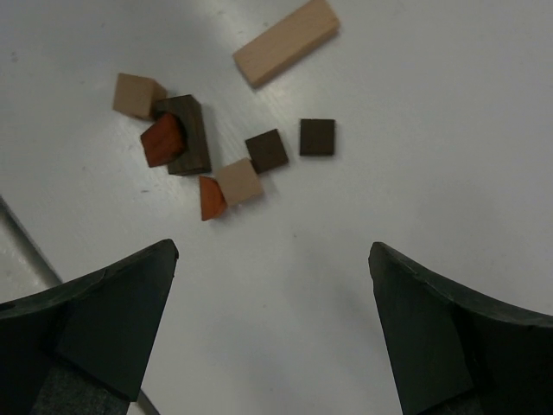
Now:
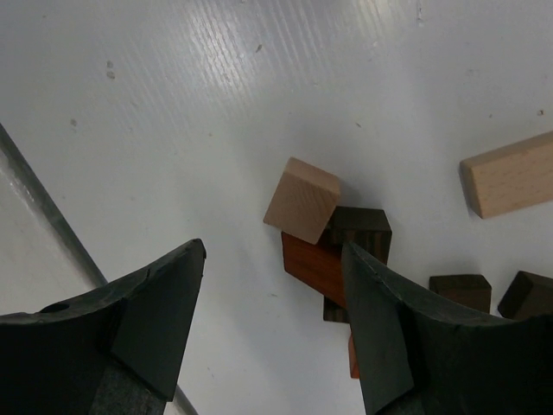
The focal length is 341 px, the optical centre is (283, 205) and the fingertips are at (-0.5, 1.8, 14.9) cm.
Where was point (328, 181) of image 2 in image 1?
[148, 82]
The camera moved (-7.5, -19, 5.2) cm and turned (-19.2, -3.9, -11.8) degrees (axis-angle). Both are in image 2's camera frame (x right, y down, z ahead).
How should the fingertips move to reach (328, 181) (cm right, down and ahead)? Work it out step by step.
Same point in image 1: (148, 82)
Lens distortion: small
With the camera's turn undone = (148, 82) rotated by (19.2, 3.9, 11.8) degrees = (194, -96)
Shift in y = -96 - 181 = -277 px
Pixels from centre = -96 - 205 = -301 px
Depth = (focal length · move down - pixels from centre · move ahead) / shift = (341 · (-19) - (-301) · 5.2) / (-277) = (-6479 - (-1565.2)) / (-277) = -4913.8 / (-277) = 17.7 cm
Right of the camera = (x - centre x) · depth / focal length = (328 - 283) · 17.7 / 341 = 2.3 cm
Down from the camera = (y - centre y) · depth / focal length = (181 - 205) · 17.7 / 341 = -1.2 cm
From the fingertips = (right, down, depth) - fingertips = (2.3, -1.2, 17.7) - (-0.5, 1.8, 14.9) = (2.8, -3.0, 2.8) cm
Between the fingers? no
